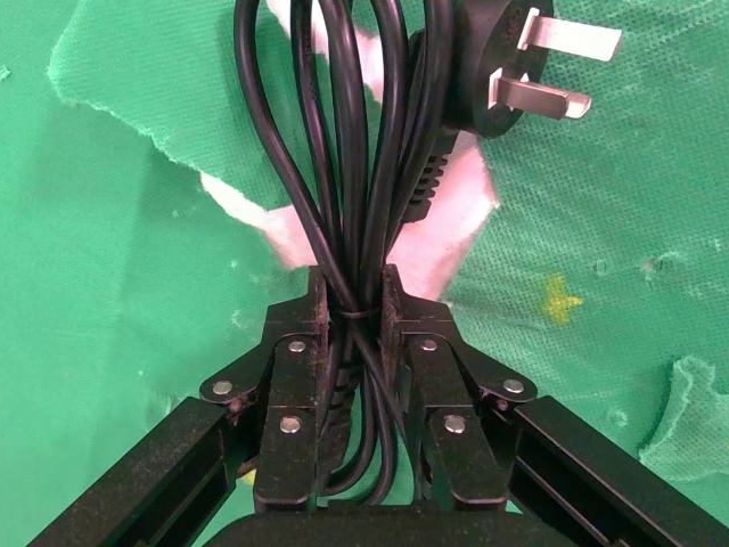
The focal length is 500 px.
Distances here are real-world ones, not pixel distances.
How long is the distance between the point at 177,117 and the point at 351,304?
0.074m

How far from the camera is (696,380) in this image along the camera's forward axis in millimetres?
157

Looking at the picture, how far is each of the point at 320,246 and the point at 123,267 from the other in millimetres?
98

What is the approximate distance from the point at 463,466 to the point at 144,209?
15.3 centimetres

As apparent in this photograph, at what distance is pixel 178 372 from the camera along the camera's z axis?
20.7 centimetres

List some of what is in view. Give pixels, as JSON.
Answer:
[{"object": "power cord", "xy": [360, 137]}]

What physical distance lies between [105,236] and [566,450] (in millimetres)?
180

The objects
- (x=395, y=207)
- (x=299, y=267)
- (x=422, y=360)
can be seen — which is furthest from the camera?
(x=299, y=267)

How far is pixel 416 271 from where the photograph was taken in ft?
0.548

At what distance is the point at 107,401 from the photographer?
0.730 ft

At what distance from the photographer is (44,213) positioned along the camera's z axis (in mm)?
196

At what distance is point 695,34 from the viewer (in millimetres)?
132

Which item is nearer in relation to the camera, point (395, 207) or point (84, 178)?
point (395, 207)

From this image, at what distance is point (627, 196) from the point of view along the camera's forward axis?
146 millimetres

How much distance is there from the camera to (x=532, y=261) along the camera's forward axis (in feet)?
0.516

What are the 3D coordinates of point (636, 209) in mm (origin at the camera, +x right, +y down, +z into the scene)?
(76, -18, 146)

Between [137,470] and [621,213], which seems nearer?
[137,470]

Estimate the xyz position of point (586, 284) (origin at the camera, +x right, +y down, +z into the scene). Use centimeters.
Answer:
(6.7, 0.3, 15.6)
